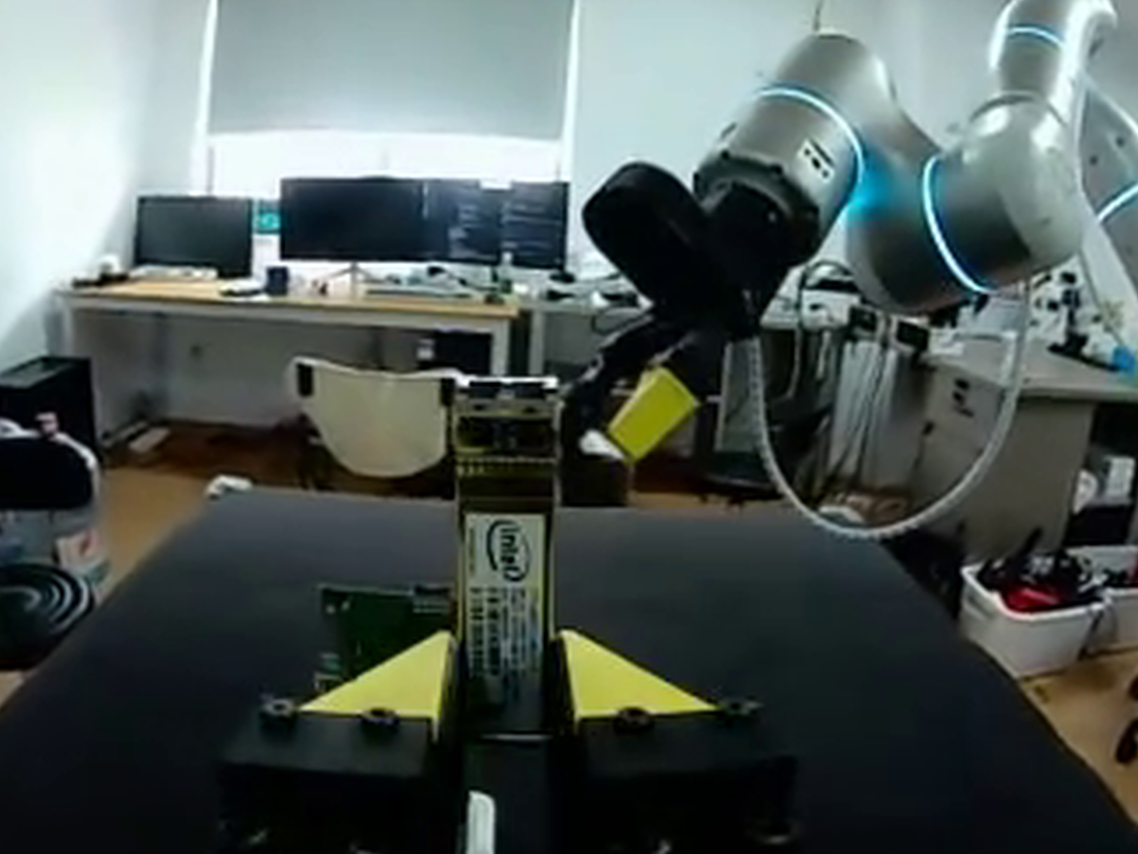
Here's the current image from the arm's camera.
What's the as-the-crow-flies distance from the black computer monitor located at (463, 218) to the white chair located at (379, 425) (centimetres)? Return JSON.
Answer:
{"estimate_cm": 132.8}
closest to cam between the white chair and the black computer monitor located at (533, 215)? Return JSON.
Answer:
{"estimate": "white chair"}
